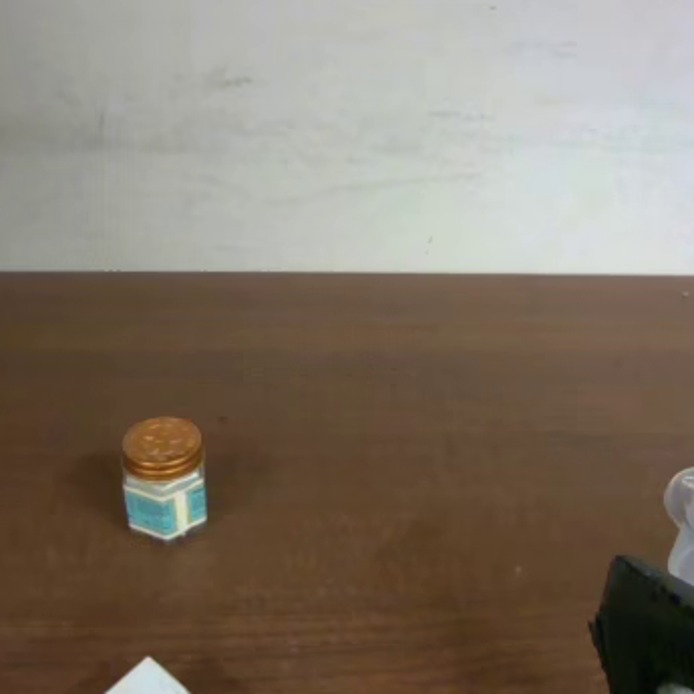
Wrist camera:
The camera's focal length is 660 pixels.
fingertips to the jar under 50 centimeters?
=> yes
